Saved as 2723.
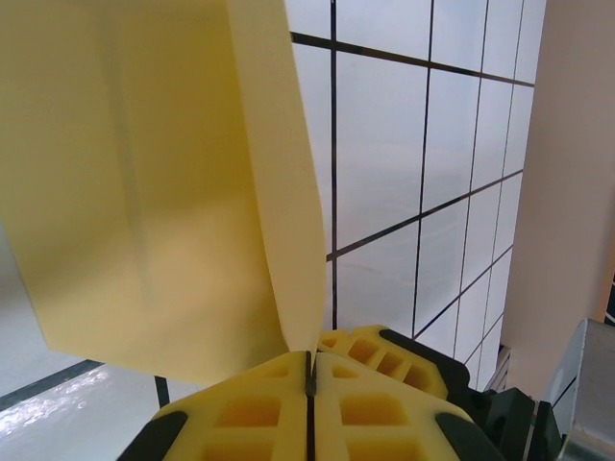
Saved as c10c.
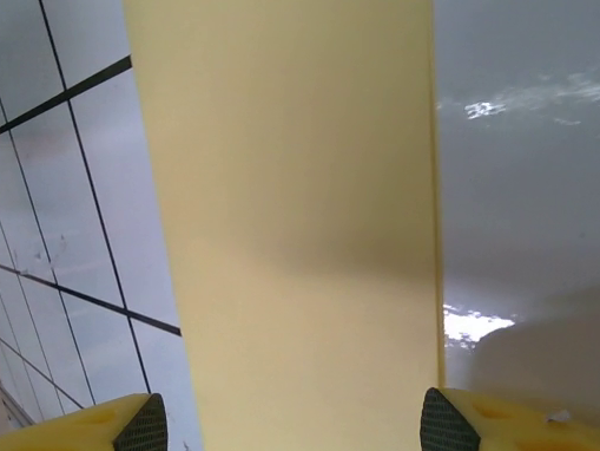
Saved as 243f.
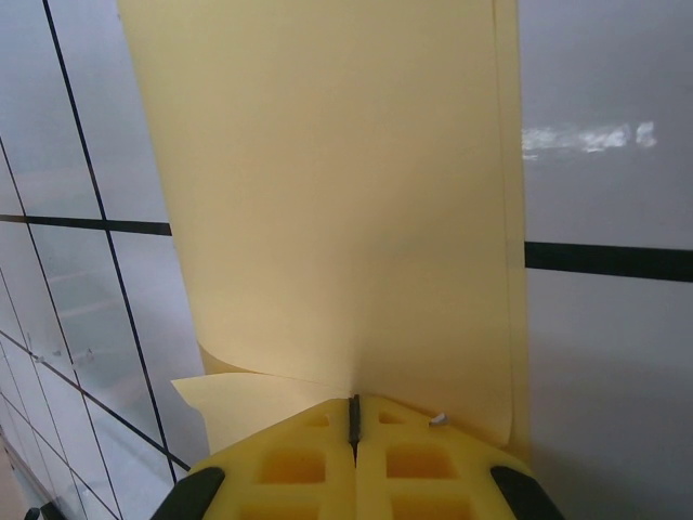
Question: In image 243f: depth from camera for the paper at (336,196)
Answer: ~8.2 cm

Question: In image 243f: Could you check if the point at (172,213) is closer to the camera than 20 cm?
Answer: Yes

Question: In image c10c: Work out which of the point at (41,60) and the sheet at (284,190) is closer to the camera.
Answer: The sheet at (284,190)

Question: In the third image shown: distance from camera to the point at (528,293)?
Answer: ~6.4 cm

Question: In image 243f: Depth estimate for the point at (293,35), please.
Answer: ~7.8 cm

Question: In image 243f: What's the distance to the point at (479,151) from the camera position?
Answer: ~6.3 cm

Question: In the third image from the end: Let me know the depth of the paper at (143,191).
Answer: ~11.3 cm

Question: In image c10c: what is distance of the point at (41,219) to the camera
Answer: ~26.9 cm

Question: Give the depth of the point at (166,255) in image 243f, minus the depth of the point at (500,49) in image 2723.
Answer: -20.4 cm

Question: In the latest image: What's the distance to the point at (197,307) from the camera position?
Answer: ~12.8 cm

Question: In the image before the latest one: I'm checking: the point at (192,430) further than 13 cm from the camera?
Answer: Yes

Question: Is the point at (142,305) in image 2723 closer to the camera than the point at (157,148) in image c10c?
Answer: Yes

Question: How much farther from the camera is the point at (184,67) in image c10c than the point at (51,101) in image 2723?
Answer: 4.0 cm

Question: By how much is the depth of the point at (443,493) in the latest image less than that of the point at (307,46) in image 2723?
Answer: 10.1 cm

